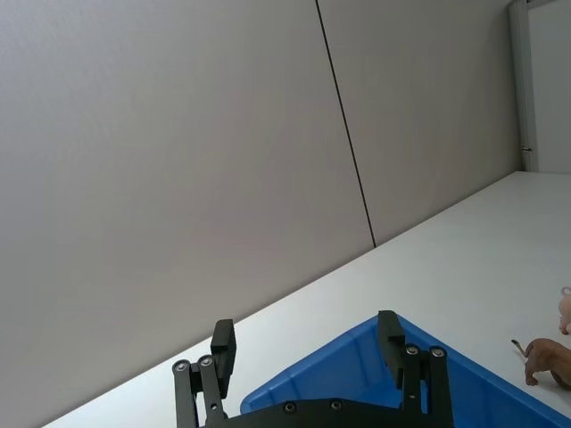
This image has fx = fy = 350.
(1) is the point at (466,193) closer than 1 metre to the camera
Solution: yep
(2) Less than 0.74 metres from the camera: is that where the point at (105,96) is?
Solution: yep
(3) Kindly provide the distance between the point at (319,112) and the point at (63,23).
Solution: 0.35 metres
(4) So is the point at (319,112) further from the camera than 0.2 metres, would you say?
Solution: yep
(5) Report the depth value at the point at (144,235).
Solution: Roughly 0.47 metres from the viewpoint.
(6) Estimate the distance from the camera to the point at (165,158).
Solution: 0.47 metres from the camera.
